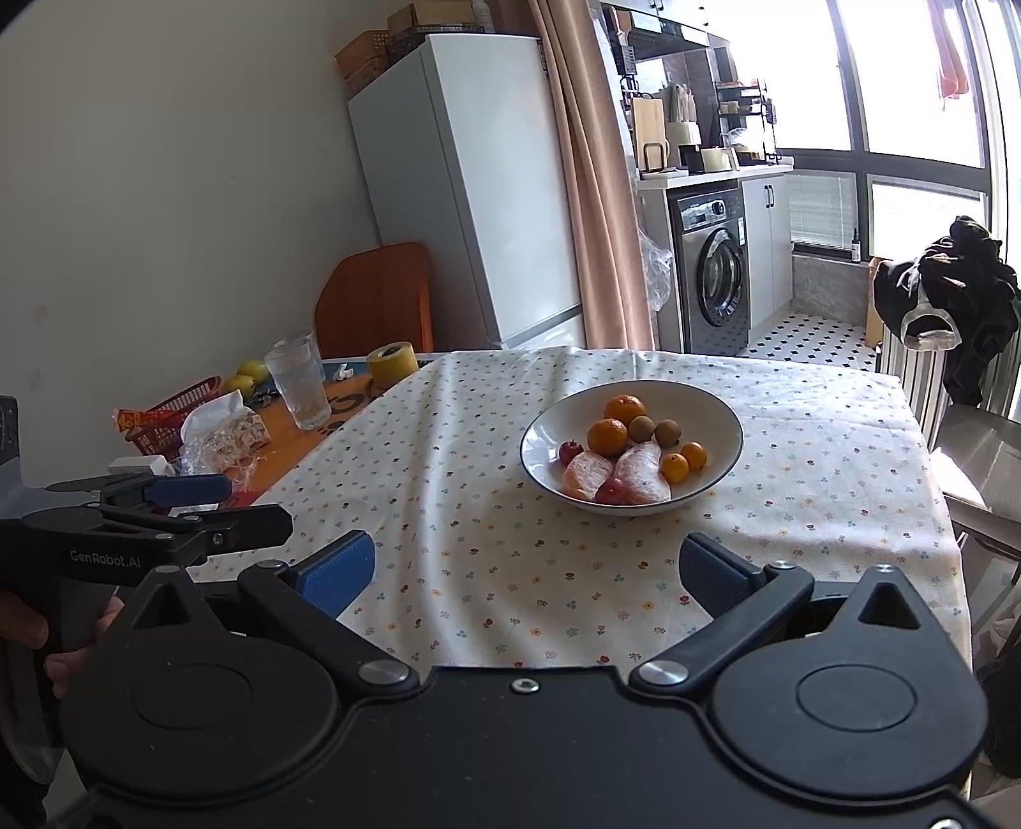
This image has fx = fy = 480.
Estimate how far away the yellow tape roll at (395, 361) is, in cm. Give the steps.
Real span ≈ 7.6 cm
Edge pixels: (371, 373), (415, 357)
Apparent span = √((415 - 371)² + (373 - 357)²) = 47 px
Depth = focal length · real span / apparent span = 480 · 7.6 / 47 = 77.6 cm
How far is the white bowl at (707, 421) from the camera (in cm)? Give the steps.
Real span ≈ 19.9 cm
Edge pixels: (520, 448), (741, 448)
Apparent span = 741 - 520 = 221 px
Depth = focal length · real span / apparent span = 480 · 19.9 / 221 = 43.2 cm
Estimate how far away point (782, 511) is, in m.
0.342
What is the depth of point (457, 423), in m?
0.582
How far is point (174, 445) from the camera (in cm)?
67.1
